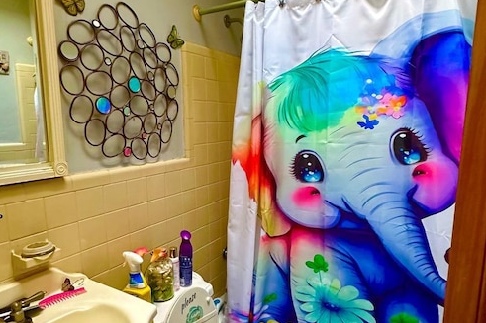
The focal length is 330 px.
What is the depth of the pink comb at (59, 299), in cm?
98.7
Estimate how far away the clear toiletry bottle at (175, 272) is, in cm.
137.4
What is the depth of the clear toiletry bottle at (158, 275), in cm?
120.8
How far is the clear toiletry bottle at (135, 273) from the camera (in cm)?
115.3
